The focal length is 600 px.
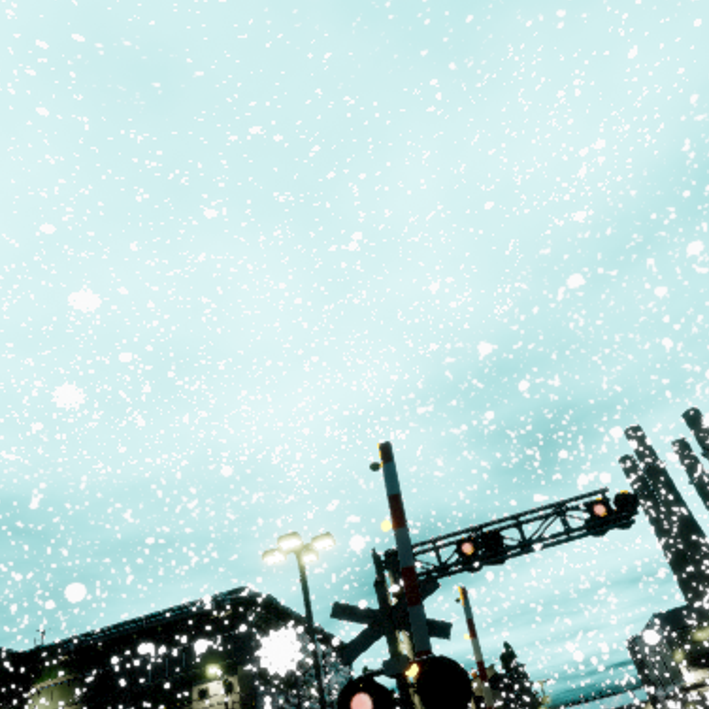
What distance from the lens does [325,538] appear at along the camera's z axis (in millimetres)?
20076

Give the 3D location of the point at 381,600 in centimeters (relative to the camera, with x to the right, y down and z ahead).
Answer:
(42, 395, 949)

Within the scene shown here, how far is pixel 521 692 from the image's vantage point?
230 ft

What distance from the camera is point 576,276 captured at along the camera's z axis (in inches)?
210

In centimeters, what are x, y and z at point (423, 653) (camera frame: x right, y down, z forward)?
(103, 453, 897)

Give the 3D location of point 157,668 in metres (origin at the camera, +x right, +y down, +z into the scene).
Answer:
(-12.21, 19.51, 36.41)

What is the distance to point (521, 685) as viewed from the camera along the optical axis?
71.6 m

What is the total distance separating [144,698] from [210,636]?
202 inches

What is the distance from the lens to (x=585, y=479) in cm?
1122

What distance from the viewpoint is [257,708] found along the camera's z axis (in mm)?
33579

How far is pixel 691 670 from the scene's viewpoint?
71645 millimetres

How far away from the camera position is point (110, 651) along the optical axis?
124 feet

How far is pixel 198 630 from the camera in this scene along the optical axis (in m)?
37.0
